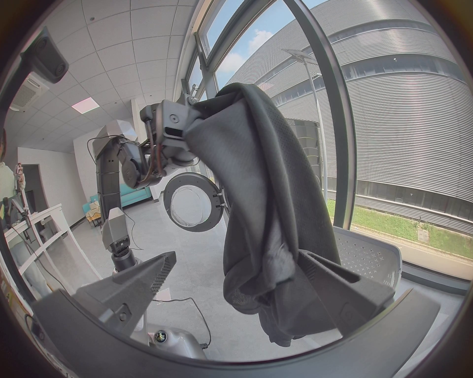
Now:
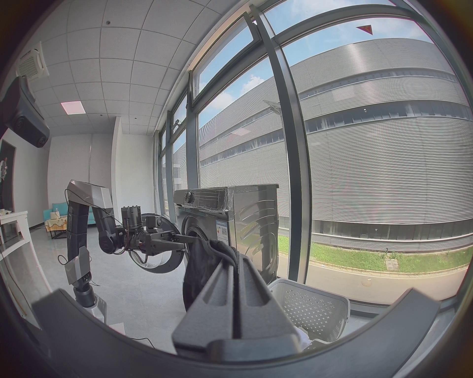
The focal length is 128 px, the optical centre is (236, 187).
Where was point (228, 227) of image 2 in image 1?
hidden
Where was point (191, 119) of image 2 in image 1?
[208, 79]
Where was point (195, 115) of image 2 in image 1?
[212, 74]
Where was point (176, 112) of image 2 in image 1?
[190, 77]
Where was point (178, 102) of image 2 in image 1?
[190, 66]
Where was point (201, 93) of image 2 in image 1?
[214, 50]
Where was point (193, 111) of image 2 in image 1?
[208, 70]
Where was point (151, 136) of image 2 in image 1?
hidden
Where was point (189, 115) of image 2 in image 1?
[205, 75]
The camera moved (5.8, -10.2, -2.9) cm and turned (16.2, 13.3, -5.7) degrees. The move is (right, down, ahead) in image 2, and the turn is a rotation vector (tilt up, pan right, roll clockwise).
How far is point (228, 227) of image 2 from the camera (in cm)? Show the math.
In image 1: hidden, so can't triangulate
Depth ≈ 46.3 cm
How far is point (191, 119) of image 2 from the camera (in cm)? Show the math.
In image 1: (208, 79)
Lens distortion: too large to triangulate
Depth ≈ 176.5 cm
